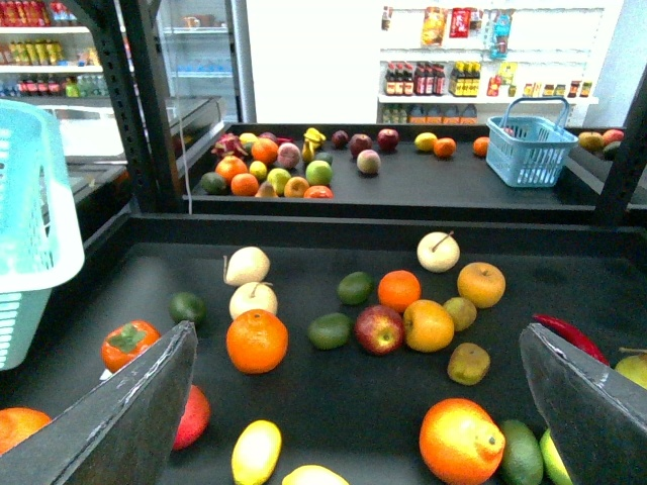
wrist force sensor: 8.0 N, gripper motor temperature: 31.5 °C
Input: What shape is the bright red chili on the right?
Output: It is long and thin, like a narrow pod.
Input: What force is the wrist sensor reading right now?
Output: The wrist force sensor reads 8.0 N.
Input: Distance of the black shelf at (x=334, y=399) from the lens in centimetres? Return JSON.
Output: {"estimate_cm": 61.0}
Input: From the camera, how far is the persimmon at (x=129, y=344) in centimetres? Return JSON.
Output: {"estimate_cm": 61.0}
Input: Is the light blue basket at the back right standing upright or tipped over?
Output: Standing upright
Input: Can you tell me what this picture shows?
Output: Assorted fruits and vegetables are scattered over a dark surface, with plastic baskets, another pile of produce and shelves of bottles and packages around and behind them.
